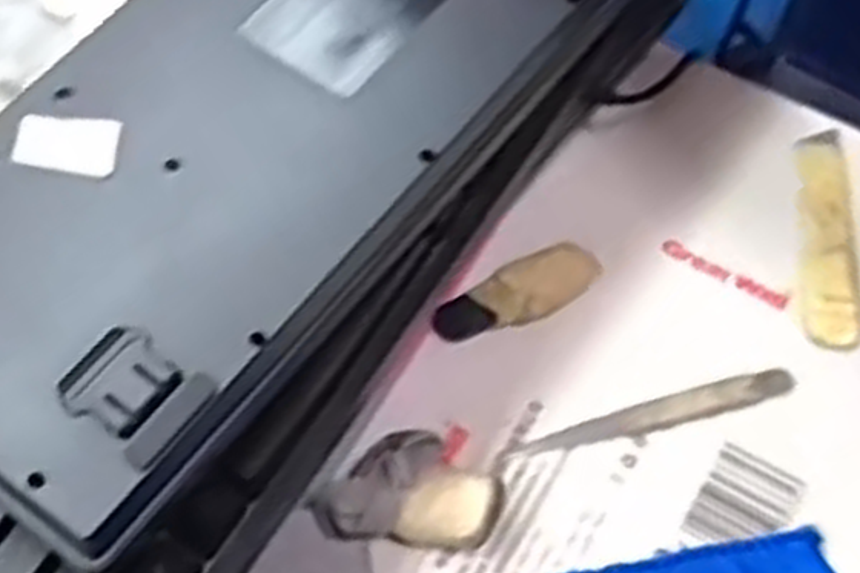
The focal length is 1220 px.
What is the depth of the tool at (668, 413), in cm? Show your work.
Edges: (509, 458), (792, 376)
Real span across the view ~ 11.2 cm
Apparent span = sqrt((792 - 509)**2 + (458 - 376)**2) = 295 px
Depth = focal length * real span / apparent span = 1220 * 11.2 / 295 = 46.3 cm
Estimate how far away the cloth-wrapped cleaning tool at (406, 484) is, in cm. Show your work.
Edges: (311, 496), (498, 520)
Real span across the view ~ 6.8 cm
Apparent span = sqrt((498 - 311)**2 + (520 - 496)**2) = 189 px
Depth = focal length * real span / apparent span = 1220 * 6.8 / 189 = 43.9 cm
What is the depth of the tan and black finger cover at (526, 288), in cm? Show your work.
Edges: (432, 331), (597, 260)
Real span across the view ~ 7.2 cm
Apparent span = sqrt((597 - 432)**2 + (331 - 260)**2) = 180 px
Depth = focal length * real span / apparent span = 1220 * 7.2 / 180 = 48.8 cm
